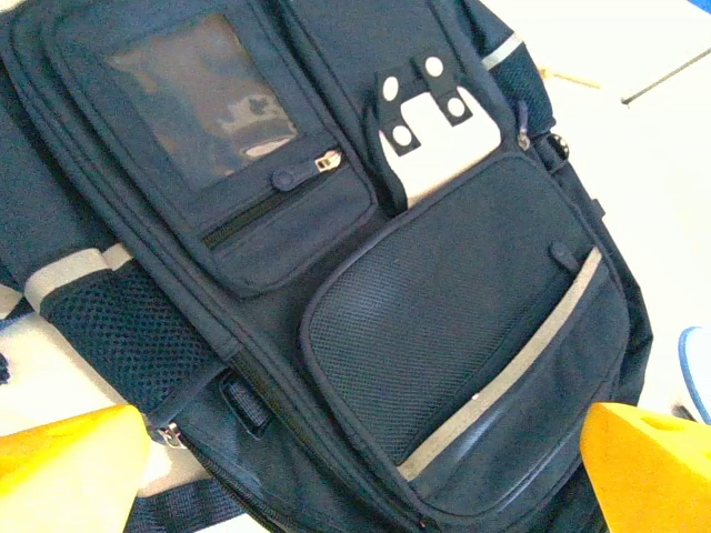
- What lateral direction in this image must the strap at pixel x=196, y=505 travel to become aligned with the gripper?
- right
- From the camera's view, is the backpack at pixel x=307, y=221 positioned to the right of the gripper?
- no
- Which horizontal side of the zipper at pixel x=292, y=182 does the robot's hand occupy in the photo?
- right
